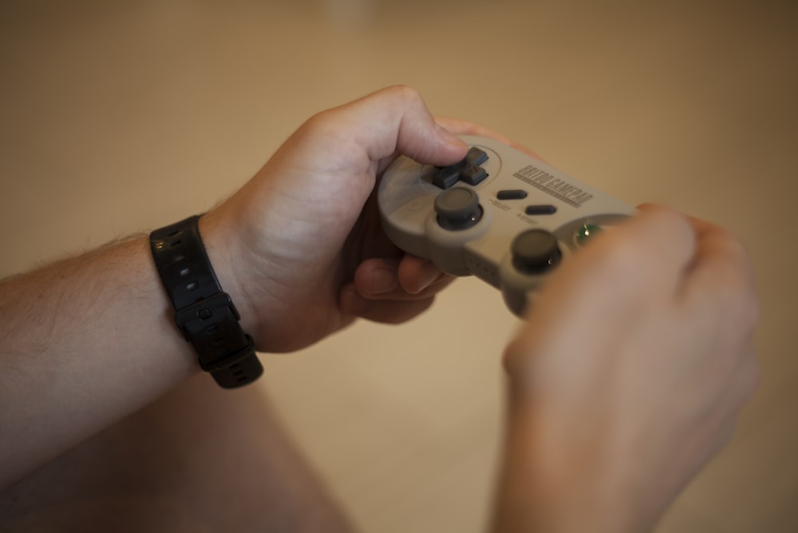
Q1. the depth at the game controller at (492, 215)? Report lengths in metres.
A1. Approximately 0.42 metres.

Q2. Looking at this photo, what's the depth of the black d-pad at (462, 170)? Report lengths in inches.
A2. Depth: 18 inches.

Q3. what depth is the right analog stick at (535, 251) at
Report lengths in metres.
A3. Around 0.38 metres.

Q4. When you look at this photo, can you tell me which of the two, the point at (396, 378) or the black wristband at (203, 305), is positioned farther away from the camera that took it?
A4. I think the point at (396, 378).

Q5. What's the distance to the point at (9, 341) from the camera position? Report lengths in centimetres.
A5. The camera is 43 centimetres from the point at (9, 341).

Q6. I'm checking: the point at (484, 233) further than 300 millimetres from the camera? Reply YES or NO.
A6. YES

